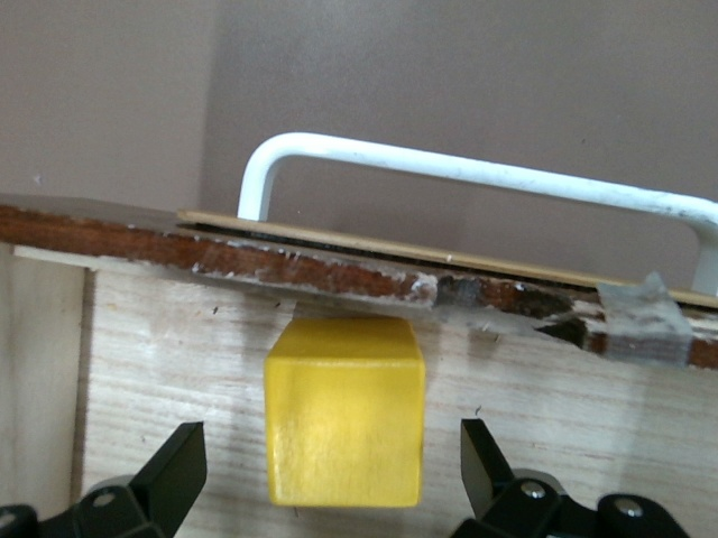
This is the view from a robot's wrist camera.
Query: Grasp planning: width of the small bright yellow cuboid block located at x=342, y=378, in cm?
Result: Looks like 4.7 centimetres.
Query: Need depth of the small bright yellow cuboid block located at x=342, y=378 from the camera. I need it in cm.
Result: I'd say 12.6 centimetres.
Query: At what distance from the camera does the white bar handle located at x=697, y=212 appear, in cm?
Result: About 13.4 centimetres.
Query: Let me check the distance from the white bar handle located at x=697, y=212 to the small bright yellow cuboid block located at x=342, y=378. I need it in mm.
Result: Looks like 121 millimetres.
